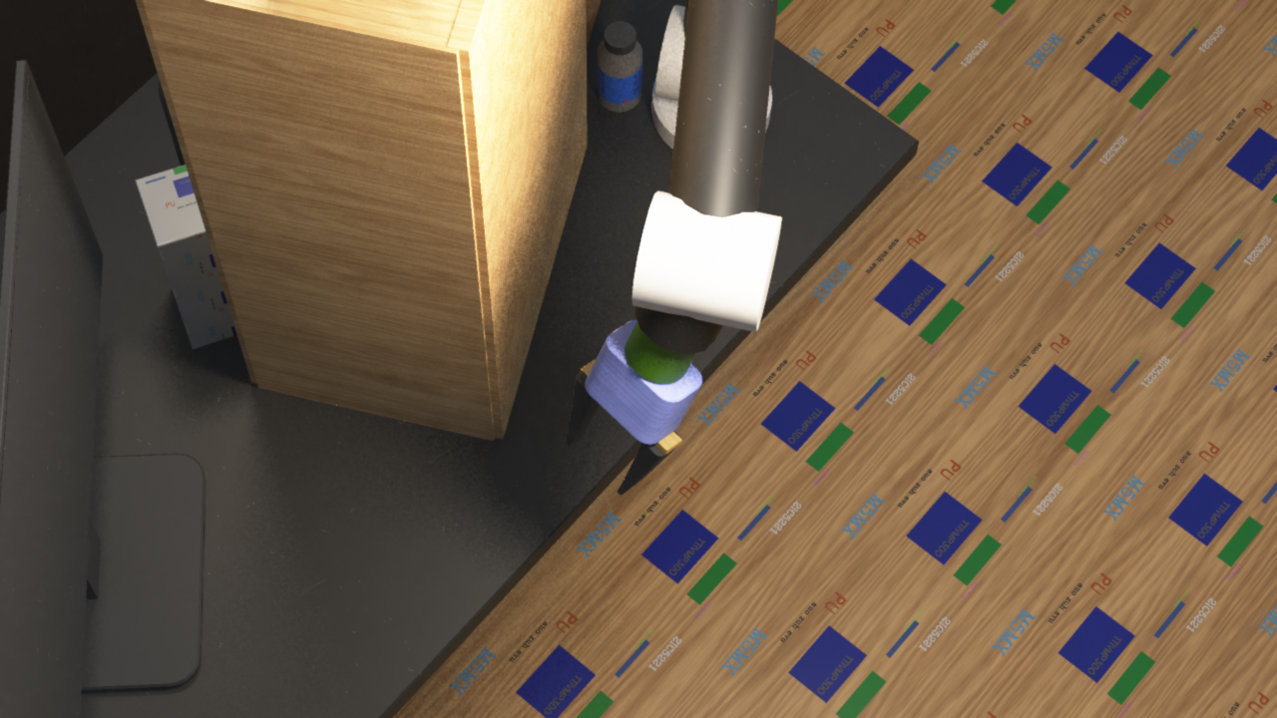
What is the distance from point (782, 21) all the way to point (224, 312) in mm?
1151

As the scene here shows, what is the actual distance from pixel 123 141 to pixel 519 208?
53.2cm

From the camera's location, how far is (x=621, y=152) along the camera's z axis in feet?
7.732

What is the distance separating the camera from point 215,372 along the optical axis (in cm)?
224.9

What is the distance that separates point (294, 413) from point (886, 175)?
0.611 m

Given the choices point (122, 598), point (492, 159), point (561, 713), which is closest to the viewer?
point (492, 159)

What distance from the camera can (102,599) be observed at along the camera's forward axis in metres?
2.142

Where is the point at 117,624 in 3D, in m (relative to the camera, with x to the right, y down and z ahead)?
(-0.456, 0.233, 2.132)

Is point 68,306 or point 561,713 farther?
point 561,713

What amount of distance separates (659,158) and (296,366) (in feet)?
1.386

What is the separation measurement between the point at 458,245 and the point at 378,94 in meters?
0.210

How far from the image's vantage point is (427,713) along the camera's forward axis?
2.738 m

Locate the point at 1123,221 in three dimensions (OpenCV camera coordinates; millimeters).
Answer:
(603, -170, 3023)

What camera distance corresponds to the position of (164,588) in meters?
2.147

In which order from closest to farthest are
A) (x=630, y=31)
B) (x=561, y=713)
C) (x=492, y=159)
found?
(x=492, y=159) < (x=630, y=31) < (x=561, y=713)

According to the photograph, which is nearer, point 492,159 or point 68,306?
point 492,159

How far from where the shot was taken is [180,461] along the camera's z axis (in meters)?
2.199

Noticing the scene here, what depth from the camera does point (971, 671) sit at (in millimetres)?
2769

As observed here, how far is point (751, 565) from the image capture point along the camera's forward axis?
282.0cm

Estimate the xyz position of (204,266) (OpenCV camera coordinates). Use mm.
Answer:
(-381, -81, 2134)

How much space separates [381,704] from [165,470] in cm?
29.7

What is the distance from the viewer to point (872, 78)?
310.7 cm

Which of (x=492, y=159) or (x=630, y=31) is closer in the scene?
(x=492, y=159)
